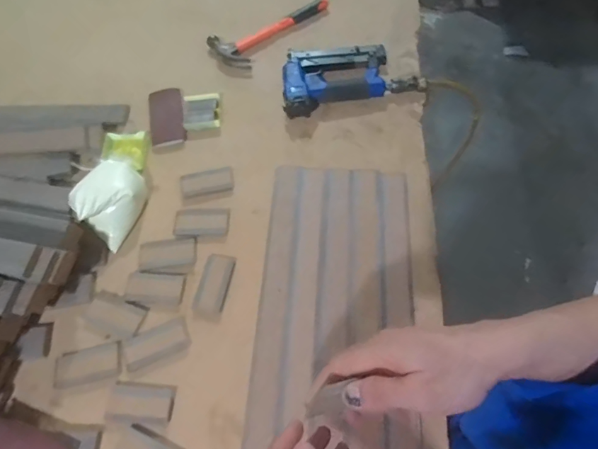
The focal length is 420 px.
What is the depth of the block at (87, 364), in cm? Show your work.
Edges: (53, 374), (121, 357)
Real size ≈ 8.9 cm
Apparent size = √((121 − 53)² + (374 − 357)²) = 70 px
Distance = focal length × real size ÷ apparent size = 420 × 8.9 ÷ 70 = 53.4 cm
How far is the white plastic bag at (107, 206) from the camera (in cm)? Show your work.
Edges: (131, 163), (77, 221)
Real size ≈ 11.7 cm
Apparent size = √((131 − 77)² + (221 − 163)²) = 79 px
Distance = focal length × real size ÷ apparent size = 420 × 11.7 ÷ 79 = 62.2 cm
